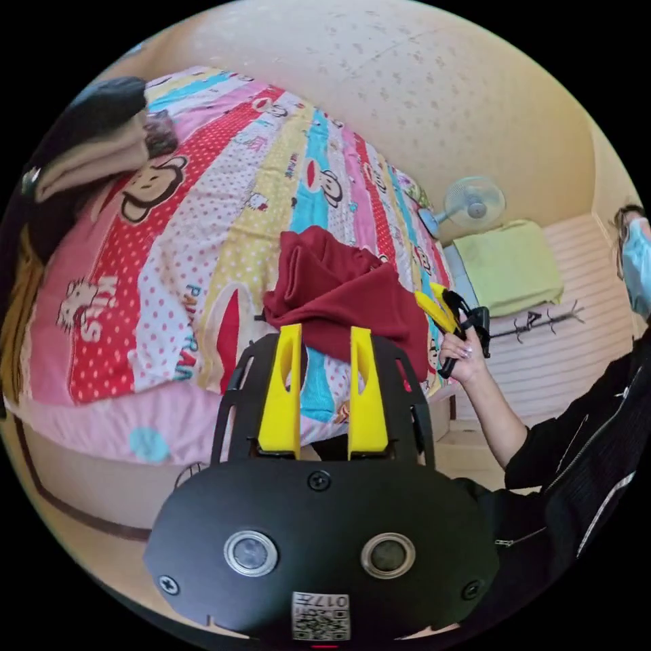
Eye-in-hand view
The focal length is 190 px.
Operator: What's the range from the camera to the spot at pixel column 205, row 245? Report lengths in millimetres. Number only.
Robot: 318
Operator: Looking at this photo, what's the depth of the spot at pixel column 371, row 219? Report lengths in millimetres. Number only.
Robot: 795
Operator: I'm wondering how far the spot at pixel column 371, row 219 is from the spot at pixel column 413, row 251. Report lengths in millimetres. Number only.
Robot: 395
